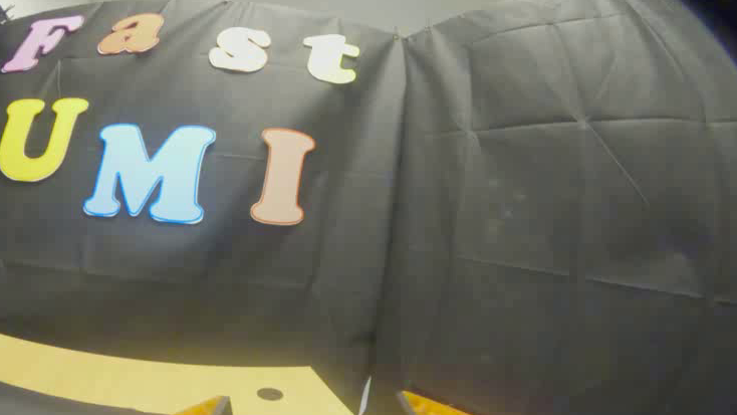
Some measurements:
What's the z-distance of the bench at column 152, row 384 from the camera?
Answer: About 0.353 metres.
quick q: the spot at pixel column 355, row 282 under 0.4 metres from the cam? Write 1 for yes and 0 for no.
Answer: 0
whats closer to the camera the spot at pixel column 74, row 395 or the spot at pixel column 250, row 226
Answer: The spot at pixel column 74, row 395.
Work out how far the spot at pixel column 561, row 243 is from the camera's viewpoint.
Answer: About 0.458 metres.
Let me know the depth of the spot at pixel column 283, row 298.
Answer: About 0.649 metres.
In the actual world, the spot at pixel column 112, row 251 is how far from the bench at column 152, row 384?
Answer: About 0.305 metres.
Distance from camera to the spot at pixel column 112, row 251: does it exceed 0.3 metres? Write 1 for yes and 0 for no.
Answer: 1
